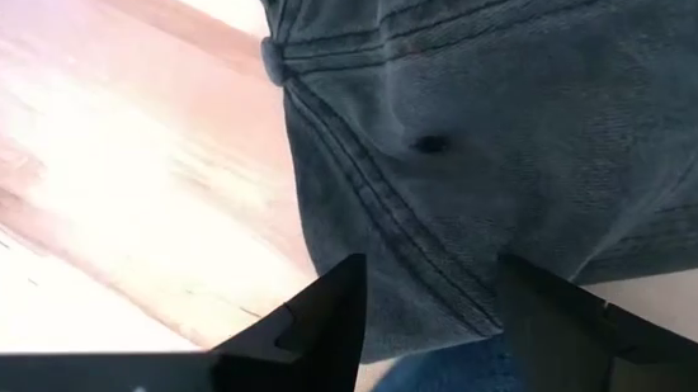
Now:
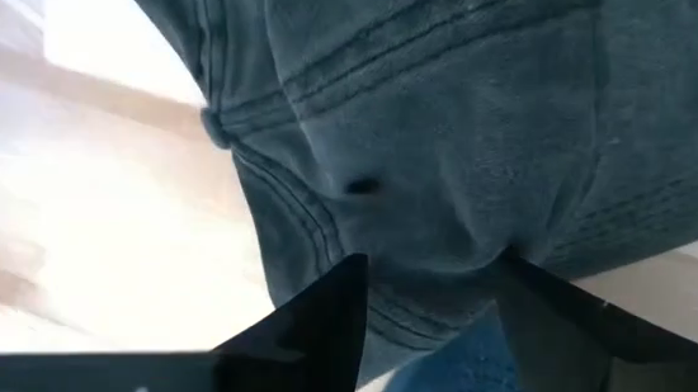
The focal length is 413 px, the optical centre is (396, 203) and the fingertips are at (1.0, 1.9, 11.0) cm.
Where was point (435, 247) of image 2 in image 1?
[513, 217]
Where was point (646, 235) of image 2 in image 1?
out of view
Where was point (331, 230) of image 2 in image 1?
[385, 187]
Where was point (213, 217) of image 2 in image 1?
[243, 158]
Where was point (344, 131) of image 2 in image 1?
[449, 75]
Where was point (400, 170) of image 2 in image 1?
[482, 131]
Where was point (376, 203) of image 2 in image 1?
[439, 166]
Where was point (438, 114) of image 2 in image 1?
[557, 71]
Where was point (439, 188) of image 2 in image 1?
[526, 154]
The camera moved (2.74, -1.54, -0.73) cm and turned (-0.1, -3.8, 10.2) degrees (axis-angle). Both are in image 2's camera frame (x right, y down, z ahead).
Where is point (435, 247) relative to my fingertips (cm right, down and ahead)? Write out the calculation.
In image 1: (513, 217)
Lens distortion: small
With the camera's turn undone = (513, 217) rotated by (0.1, 3.8, -10.2) degrees = (544, 193)
Shift in x = 544 - 435 = 109 px
Pixels from centre = 544 - 396 = 148 px
Depth = (focal length * move right - pixels from centre * move ahead) / shift = (413 * 2.74 - 148 * (-0.73)) / 109 = (1131.62 - (-108.04)) / 109 = 1239.66 / 109 = 11.4 cm
Right of the camera = (x - centre x) * depth / focal length = (435 - 396) * 11.4 / 413 = 1.1 cm
Down from the camera = (y - centre y) * depth / focal length = (247 - 203) * 11.4 / 413 = 1.2 cm
From the fingertips = (right, down, depth) - fingertips = (1.1, 1.2, 11.4) - (1.0, 1.9, 11.0) = (0.1, -0.7, 0.4) cm
Between the fingers? maybe
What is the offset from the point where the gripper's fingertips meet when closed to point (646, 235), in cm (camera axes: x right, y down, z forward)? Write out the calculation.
In image 1: out of view, so can't triangulate
Depth ≈ 11.5 cm
Right of the camera = (x - centre x) * depth / focal length = (646 - 396) * 11.5 / 413 = 7.0 cm
Down from the camera = (y - centre y) * depth / focal length = (235 - 203) * 11.5 / 413 = 0.9 cm
From the fingertips = (right, down, depth) - fingertips = (7.0, 0.9, 11.5) - (1.0, 1.9, 11.0) = (6.0, -1.0, 0.5) cm
Between the fingers? no
